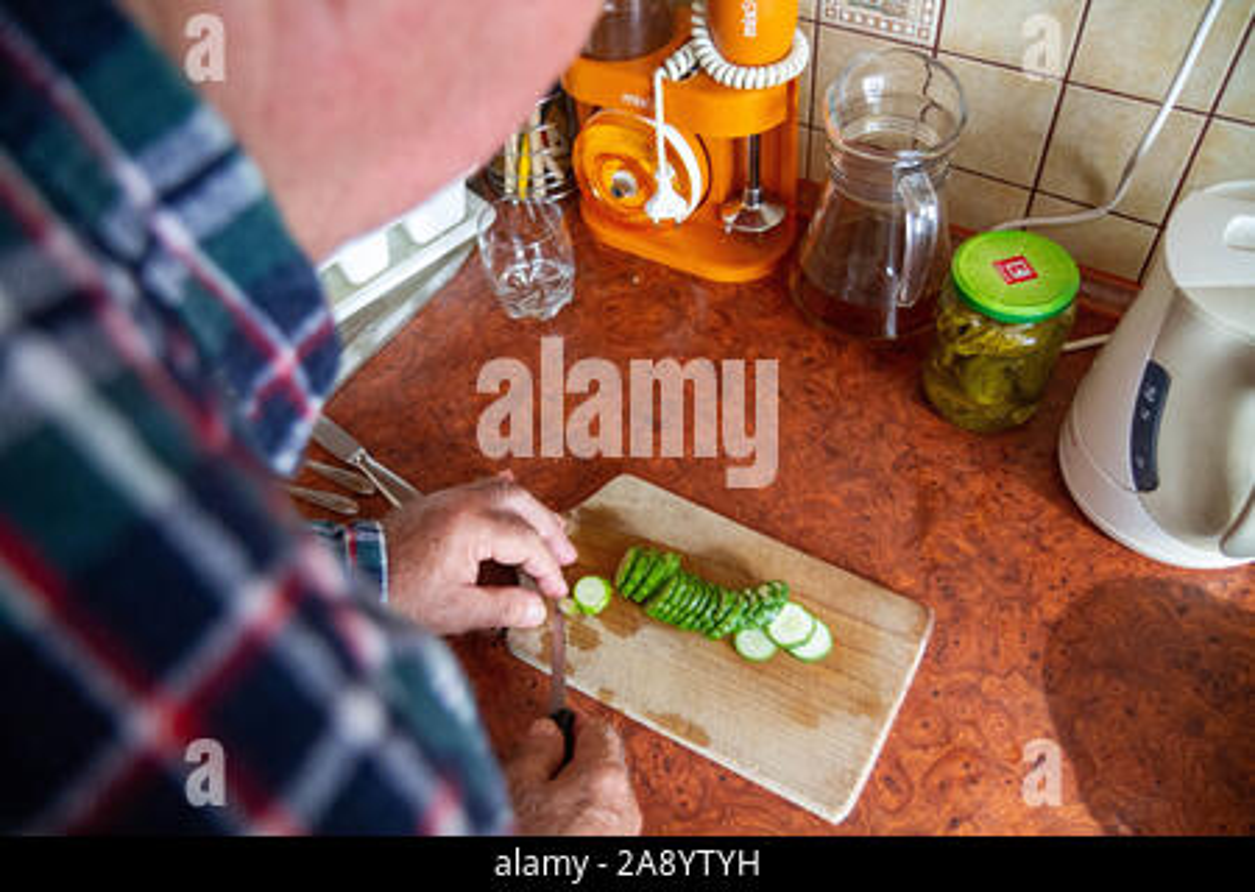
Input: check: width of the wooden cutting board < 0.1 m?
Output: no
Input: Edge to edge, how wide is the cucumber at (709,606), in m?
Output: 0.03 m
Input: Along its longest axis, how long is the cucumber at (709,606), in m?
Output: 0.17 m
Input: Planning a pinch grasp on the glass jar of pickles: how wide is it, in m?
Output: 0.09 m
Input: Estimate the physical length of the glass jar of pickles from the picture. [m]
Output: 0.14 m
